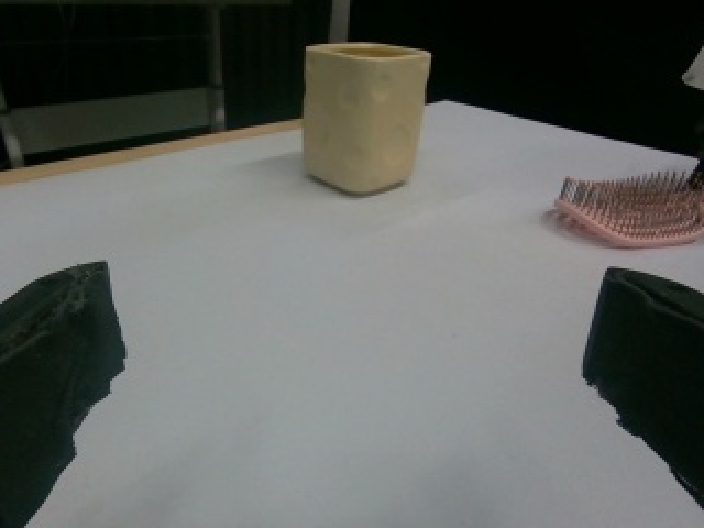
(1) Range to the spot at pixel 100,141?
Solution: Maybe 164 centimetres.
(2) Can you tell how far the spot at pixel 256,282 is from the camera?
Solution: Close to 28 centimetres.
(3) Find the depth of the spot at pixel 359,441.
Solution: That's 19 centimetres.
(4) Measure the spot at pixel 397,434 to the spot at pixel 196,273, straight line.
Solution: Estimated: 16 centimetres.
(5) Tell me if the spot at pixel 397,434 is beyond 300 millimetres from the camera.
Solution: nope
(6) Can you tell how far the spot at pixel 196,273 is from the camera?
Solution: It's roughly 29 centimetres from the lens.
